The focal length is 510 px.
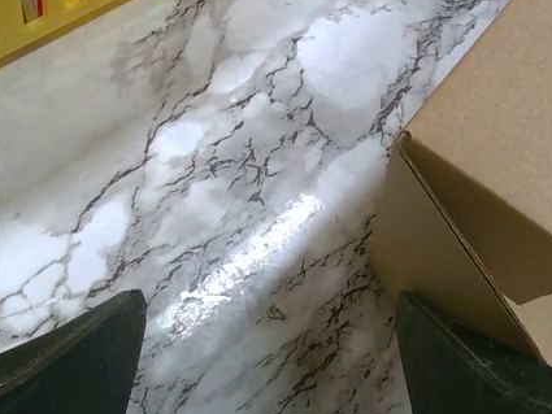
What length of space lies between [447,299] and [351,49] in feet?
0.448

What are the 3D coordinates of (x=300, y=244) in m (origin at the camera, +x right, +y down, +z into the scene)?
(0.009, 0.014, 0.185)

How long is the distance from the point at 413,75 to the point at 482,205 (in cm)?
14.1

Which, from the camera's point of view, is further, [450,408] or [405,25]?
[405,25]

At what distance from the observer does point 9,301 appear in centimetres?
15.3

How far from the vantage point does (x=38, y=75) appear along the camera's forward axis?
183 mm

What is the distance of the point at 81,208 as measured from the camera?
0.170 metres

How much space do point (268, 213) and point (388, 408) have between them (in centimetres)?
8.1

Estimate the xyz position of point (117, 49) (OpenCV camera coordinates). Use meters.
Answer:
(-0.059, -0.059, 0.196)

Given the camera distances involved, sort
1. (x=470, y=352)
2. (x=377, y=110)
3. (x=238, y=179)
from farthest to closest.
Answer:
(x=377, y=110) > (x=238, y=179) > (x=470, y=352)

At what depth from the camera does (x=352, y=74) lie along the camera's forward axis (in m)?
0.222

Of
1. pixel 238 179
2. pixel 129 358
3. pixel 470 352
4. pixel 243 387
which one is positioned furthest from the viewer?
pixel 238 179

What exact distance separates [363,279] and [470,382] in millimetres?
99

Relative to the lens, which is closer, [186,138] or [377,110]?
[186,138]

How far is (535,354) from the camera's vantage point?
9.5 centimetres

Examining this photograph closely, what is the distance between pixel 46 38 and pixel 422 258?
15.4 cm

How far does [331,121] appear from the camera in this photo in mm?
209

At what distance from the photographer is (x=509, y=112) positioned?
0.346 ft

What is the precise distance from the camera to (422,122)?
0.106 m

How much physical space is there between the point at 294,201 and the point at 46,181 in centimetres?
8.6

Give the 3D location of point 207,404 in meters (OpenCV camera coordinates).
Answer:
(-0.022, 0.062, 0.156)

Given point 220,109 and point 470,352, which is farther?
point 220,109

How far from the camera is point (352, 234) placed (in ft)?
0.630
